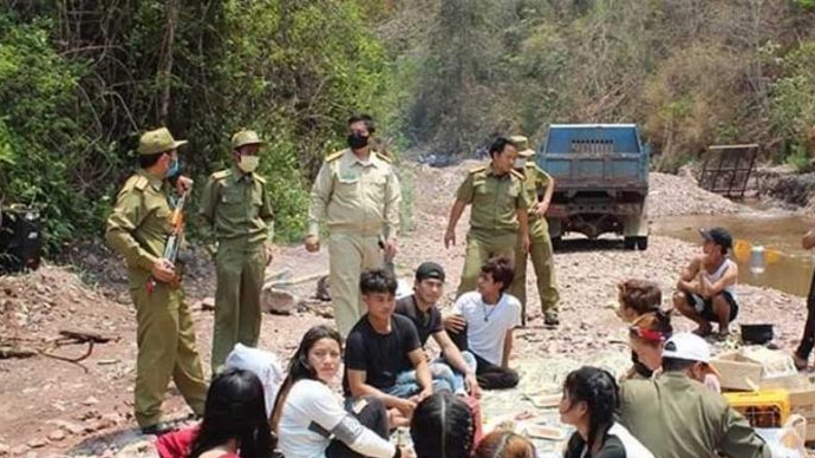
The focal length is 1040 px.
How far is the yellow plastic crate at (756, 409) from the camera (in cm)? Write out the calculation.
Endpoints: (728, 404), (790, 404)
Real size ≈ 29.9 cm
Apparent size = 790 − 728 = 62 px
Distance = focal length × real size ÷ apparent size = 1040 × 29.9 ÷ 62 = 501.5 cm
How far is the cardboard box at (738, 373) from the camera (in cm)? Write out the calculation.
Endpoints: (714, 368), (763, 368)
Real size ≈ 26.0 cm
Apparent size = 763 − 714 = 49 px
Distance = focal length × real size ÷ apparent size = 1040 × 26.0 ÷ 49 = 551.8 cm
